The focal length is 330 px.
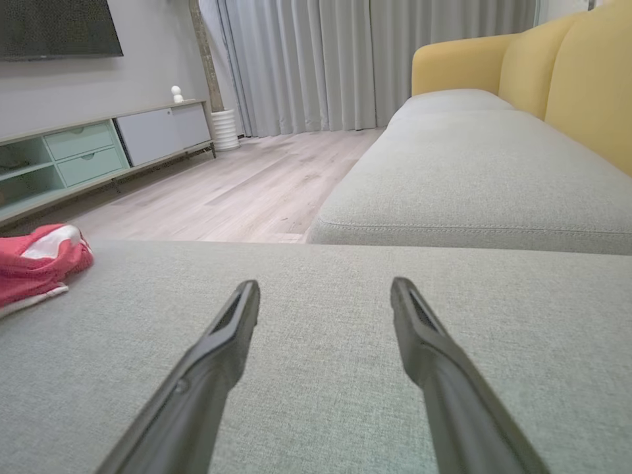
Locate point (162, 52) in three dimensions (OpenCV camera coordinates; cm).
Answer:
(-129.6, -155.6, 284.1)

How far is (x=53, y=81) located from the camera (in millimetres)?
2059

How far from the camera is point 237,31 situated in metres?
3.487

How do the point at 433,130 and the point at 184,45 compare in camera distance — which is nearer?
the point at 433,130

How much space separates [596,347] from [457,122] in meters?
0.955

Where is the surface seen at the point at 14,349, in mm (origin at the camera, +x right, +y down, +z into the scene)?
(-250, 92, 256)

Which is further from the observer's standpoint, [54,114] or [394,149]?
[54,114]

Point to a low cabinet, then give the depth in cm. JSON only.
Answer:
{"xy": [64, 158], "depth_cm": 181.3}

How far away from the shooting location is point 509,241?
1.439 feet

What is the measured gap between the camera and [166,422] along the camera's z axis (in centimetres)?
5.8

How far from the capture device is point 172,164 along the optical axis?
2983mm

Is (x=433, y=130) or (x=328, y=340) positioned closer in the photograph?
(x=328, y=340)

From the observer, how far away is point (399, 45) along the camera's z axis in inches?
121.87

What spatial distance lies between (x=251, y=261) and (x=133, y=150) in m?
2.241

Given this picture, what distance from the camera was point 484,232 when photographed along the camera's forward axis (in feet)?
1.477

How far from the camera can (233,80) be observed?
145.20 inches

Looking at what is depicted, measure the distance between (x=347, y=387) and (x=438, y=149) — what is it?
2.162 ft

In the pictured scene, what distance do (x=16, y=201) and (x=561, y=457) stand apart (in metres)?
2.340
